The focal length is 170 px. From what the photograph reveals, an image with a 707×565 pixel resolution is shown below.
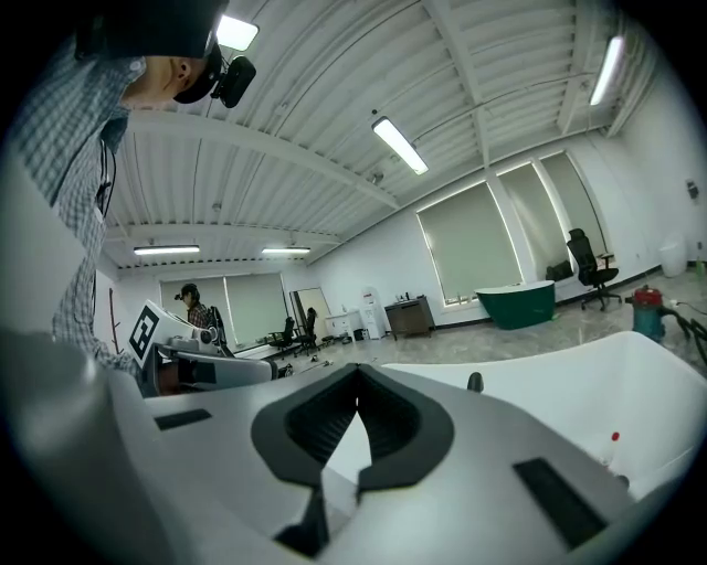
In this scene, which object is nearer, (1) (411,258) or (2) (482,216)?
(2) (482,216)

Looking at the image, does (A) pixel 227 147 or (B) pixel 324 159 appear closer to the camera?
(A) pixel 227 147

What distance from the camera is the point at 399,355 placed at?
262.2 cm

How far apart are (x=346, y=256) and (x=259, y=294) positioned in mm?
2874

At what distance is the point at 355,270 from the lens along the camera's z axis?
4.696 meters

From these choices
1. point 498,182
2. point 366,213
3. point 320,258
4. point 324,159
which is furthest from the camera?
point 320,258

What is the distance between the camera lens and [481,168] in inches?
98.64

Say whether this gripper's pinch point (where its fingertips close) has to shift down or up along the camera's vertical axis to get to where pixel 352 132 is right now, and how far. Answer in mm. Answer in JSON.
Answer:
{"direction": "up", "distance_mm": 1848}

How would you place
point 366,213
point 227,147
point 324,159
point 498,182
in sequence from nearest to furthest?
1. point 227,147
2. point 324,159
3. point 498,182
4. point 366,213

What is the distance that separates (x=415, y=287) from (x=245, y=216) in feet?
12.482

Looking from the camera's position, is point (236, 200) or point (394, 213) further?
point (394, 213)

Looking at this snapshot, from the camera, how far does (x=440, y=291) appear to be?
3.338 meters

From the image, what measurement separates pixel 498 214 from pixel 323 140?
3346 millimetres

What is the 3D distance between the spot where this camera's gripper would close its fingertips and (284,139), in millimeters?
2306

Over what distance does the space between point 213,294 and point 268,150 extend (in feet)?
13.842

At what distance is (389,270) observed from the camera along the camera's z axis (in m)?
4.060

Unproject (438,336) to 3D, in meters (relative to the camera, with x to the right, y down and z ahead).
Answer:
(1.637, 1.146, 2.992)

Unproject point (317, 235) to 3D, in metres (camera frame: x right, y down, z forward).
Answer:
(-0.977, -1.106, 4.109)

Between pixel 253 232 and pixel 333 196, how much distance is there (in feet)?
5.708

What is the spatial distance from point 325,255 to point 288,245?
1352mm

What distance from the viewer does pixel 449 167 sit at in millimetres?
2603

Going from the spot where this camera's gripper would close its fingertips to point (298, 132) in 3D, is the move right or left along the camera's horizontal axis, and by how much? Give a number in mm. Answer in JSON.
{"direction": "left", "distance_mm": 637}

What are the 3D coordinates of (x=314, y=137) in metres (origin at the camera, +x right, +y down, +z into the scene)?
(-0.492, -1.683, 1.582)

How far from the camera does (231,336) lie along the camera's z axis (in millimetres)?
3794

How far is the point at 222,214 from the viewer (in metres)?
2.276

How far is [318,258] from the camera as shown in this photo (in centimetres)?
553.2

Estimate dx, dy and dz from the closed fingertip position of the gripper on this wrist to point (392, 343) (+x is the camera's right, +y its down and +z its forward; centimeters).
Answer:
(80.1, 134.7, 325.1)
